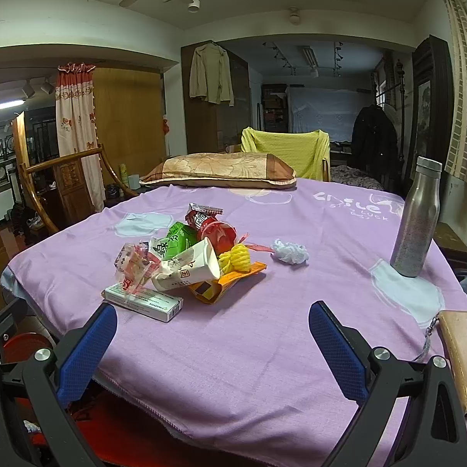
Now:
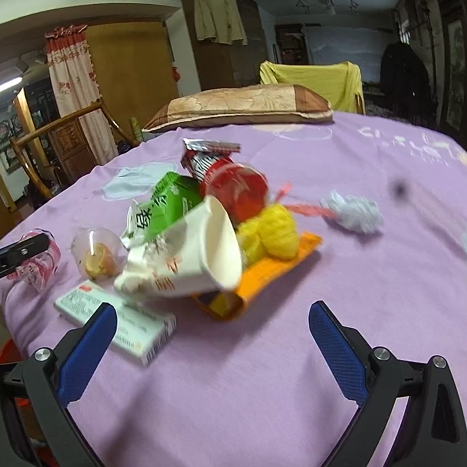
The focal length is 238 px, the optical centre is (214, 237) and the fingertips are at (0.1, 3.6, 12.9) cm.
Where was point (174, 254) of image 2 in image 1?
[189, 261]
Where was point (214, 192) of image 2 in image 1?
[206, 236]
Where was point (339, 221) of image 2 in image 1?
[279, 257]
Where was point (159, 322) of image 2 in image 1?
[175, 300]
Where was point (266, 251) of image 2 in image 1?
[233, 268]
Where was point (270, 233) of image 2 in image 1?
[236, 258]
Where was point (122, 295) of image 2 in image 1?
[155, 283]
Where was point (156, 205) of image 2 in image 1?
[171, 240]
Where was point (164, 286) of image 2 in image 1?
[185, 275]
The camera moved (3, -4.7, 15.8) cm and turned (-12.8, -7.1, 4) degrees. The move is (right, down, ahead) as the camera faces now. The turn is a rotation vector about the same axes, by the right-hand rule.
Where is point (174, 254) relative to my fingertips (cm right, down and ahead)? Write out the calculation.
Match in image 1: (189, 261)
Lens distortion: small
Without the rotation = (189, 261) rotated by (12.8, 7.1, -4) degrees = (219, 208)
Shift in y = 208 - 254 = -46 px
Pixels from centre = 208 - 237 = -29 px
Depth = (focal length · move down - pixels from centre · move ahead) / shift = (238 · (-4.7) - (-29) · 15.8) / (-46) = (-1118.6 - (-458.2)) / (-46) = -660.4 / (-46) = 14.4 cm
Right of the camera = (x - centre x) · depth / focal length = (174 - 214) · 14.4 / 238 = -2.4 cm
Down from the camera = (y - centre y) · depth / focal length = (254 - 237) · 14.4 / 238 = 1.0 cm
Offset = (right, down, depth) - fingertips = (-2.4, 1.0, 14.4) - (0.1, 3.6, 12.9) = (-2.5, -2.6, 1.5) cm
If I closed now, would that point be between the fingertips? no
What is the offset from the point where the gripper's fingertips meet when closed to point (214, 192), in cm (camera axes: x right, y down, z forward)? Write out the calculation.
Match in image 1: (206, 236)
Lens distortion: small
Without the rotation = (206, 236) rotated by (12.8, 7.1, -4) degrees = (234, 181)
Shift in x = 234 - 214 = 20 px
Pixels from centre = 234 - 214 = 20 px
Depth = (focal length · move right - pixels from centre · move ahead) / shift = (238 · 3 - 20 · 15.8) / 20 = (714 - 316) / 20 = 398 / 20 = 19.9 cm
Right of the camera = (x - centre x) · depth / focal length = (214 - 214) · 19.9 / 238 = 0.0 cm
Down from the camera = (y - centre y) · depth / focal length = (192 - 237) · 19.9 / 238 = -3.8 cm
Offset = (right, down, depth) - fingertips = (0.0, -3.8, 19.9) - (0.1, 3.6, 12.9) = (-0.1, -7.4, 7.0) cm
If I closed now, would that point be between the fingertips? no
